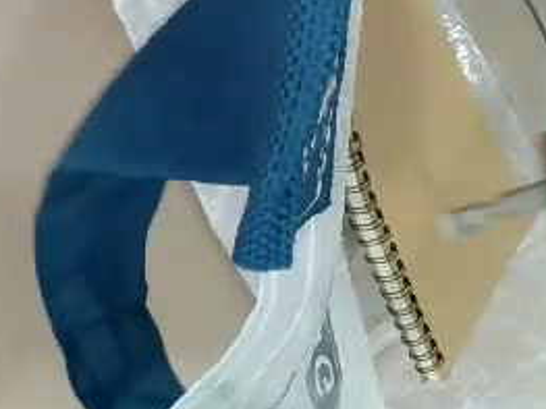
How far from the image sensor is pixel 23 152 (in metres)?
0.345

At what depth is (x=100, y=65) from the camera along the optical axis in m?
0.349

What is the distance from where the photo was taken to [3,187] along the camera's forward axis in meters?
0.344

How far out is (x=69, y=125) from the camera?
0.349m

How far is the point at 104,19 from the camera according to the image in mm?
347

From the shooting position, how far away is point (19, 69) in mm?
339

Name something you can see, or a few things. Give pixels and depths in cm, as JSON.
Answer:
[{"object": "navy handle", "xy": [187, 206], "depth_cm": 37.0}]

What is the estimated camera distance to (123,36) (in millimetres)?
350
